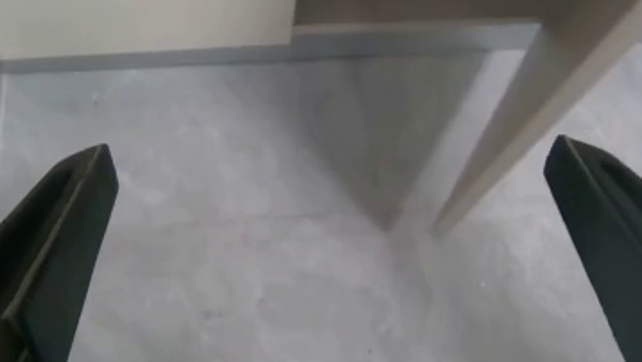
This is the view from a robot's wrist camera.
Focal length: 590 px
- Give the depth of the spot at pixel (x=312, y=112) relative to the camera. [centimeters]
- 92.6 centimeters
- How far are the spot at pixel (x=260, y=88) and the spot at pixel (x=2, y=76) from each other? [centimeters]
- 38.8 centimeters
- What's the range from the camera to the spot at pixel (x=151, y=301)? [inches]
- 30.4 inches
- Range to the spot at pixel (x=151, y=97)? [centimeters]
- 88.6 centimeters
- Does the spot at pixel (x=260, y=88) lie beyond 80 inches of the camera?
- nope
